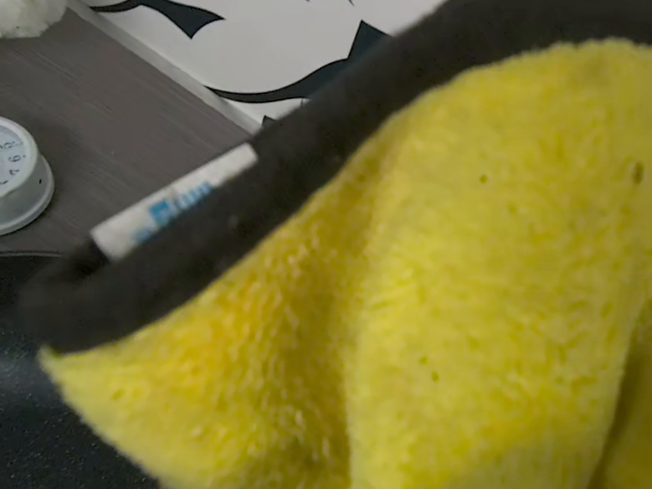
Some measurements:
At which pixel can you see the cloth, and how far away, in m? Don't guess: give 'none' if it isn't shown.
(530,309), 0.064 metres
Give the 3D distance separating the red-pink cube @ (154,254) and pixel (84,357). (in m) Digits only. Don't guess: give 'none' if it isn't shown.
none
